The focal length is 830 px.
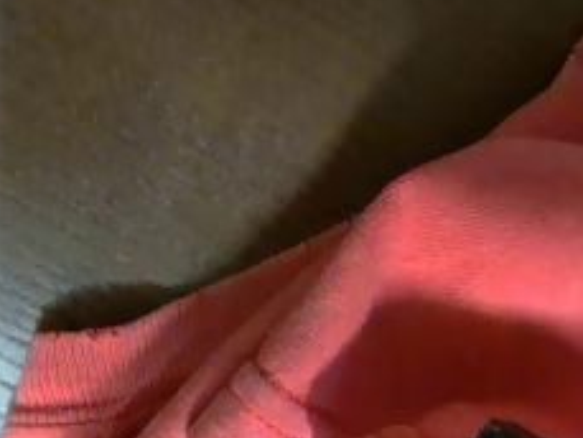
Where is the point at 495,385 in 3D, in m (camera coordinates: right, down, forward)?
(0.032, 0.027, 0.142)

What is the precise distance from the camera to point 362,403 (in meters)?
0.139

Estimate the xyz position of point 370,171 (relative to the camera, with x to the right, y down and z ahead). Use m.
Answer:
(0.014, -0.009, 0.163)

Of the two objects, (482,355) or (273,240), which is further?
(273,240)

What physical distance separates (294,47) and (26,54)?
0.161 feet

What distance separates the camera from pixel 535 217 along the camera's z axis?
0.448 ft

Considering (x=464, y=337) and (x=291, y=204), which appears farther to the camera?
(x=291, y=204)

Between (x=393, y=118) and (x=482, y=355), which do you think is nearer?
(x=482, y=355)

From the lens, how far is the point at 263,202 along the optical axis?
0.159 meters

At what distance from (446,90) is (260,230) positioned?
4.4cm

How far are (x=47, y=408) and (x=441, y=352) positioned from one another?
7.2cm

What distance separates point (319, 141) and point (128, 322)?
0.164 feet

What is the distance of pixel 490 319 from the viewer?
0.140m

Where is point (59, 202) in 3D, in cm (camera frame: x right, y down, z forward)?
(-4.3, -0.3, 15.0)

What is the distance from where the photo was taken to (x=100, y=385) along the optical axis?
153 millimetres

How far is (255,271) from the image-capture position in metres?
0.156

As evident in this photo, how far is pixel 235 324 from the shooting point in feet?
0.493

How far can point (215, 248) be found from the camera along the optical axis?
0.159m

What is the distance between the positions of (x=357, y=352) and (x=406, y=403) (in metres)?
0.011

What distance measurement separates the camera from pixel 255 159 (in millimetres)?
157

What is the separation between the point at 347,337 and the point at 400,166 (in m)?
0.041
